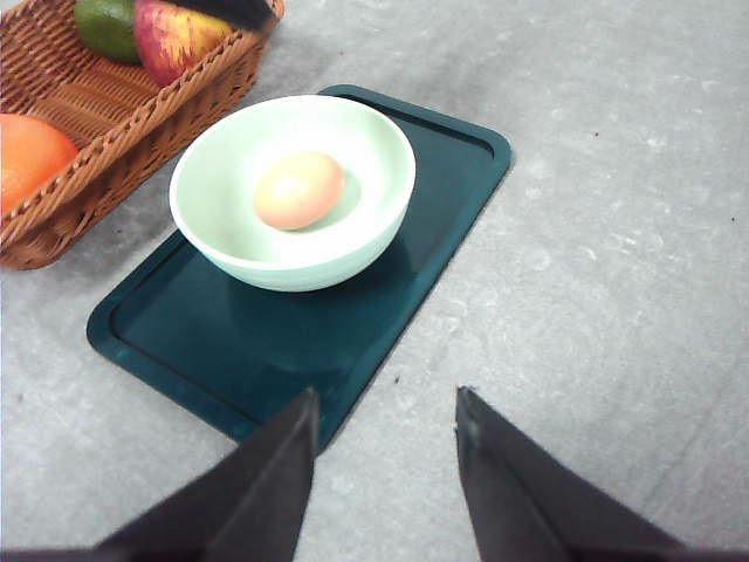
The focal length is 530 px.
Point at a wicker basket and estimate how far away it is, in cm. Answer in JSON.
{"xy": [129, 125], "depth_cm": 32.3}
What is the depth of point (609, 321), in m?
0.300
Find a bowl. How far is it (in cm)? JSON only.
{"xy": [219, 169], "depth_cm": 31.2}
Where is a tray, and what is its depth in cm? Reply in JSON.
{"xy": [229, 348], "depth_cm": 29.7}
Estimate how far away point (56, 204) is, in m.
0.295
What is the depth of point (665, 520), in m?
0.241
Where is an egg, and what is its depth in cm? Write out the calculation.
Position in the image: (300, 187)
Endpoints: (255, 190), (342, 190)
Size in the image = 342 - 255 = 87 px
True size ~ 5.4 cm
Distance = focal length * true size / size in the image = 530 * 5.4 / 87 = 32.9 cm
